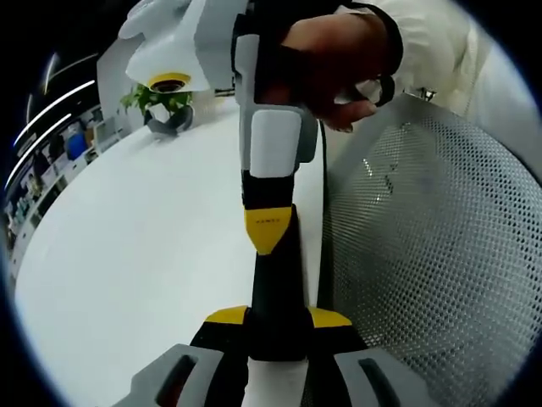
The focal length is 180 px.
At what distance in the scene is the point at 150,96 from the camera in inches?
15.10

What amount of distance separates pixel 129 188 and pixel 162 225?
7.20 inches

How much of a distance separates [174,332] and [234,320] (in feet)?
0.245

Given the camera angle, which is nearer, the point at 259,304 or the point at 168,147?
the point at 259,304

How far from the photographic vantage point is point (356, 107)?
3.47 inches

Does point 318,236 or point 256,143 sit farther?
point 318,236

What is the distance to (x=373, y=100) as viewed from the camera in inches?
3.41

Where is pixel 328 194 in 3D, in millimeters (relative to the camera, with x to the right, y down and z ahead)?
(64, -31, 229)

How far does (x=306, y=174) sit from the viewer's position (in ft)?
0.837

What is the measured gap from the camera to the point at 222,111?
26.86 inches

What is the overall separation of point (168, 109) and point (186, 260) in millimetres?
608

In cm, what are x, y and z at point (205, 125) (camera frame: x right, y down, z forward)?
(-25.4, -31.6, 51.3)

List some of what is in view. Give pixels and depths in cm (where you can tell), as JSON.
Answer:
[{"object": "small green plant", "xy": [157, 100], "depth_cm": 41.1}, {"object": "white table", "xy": [135, 254], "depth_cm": 15.5}, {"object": "white mesh chair", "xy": [432, 254]}]

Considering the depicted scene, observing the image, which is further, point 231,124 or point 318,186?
point 231,124

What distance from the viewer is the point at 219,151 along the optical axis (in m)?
0.331

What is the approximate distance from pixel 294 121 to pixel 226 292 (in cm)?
13.2

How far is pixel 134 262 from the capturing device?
0.485 feet

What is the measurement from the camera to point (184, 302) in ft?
0.408
